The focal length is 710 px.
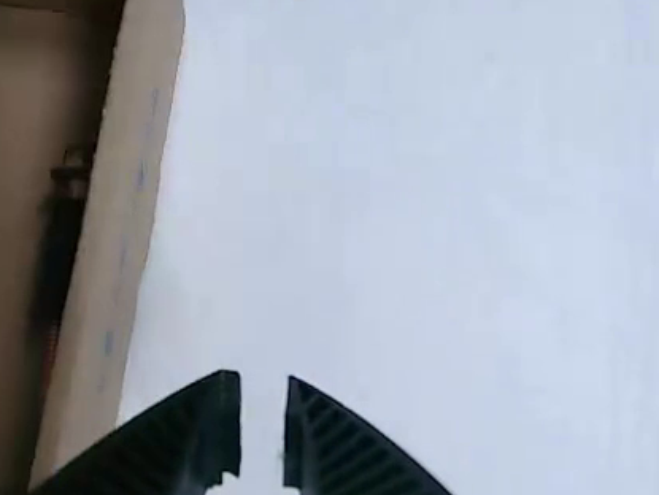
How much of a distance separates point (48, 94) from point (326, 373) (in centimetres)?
11.7

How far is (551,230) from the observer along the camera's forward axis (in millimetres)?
210

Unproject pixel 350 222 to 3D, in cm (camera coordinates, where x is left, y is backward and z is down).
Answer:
(-0.6, -20.8, -0.7)

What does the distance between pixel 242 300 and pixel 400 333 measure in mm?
46

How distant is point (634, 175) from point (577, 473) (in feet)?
0.283

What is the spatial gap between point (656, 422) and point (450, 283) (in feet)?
0.220

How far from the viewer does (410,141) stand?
0.214m

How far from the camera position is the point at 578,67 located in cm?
22.1

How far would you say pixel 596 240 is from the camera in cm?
21.0

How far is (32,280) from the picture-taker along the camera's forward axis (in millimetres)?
200

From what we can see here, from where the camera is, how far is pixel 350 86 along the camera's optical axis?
0.217 metres

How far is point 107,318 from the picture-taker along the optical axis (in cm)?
16.6

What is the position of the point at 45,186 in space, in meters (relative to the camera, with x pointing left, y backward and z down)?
(0.083, -0.207, -0.018)

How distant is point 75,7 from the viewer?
0.215 m
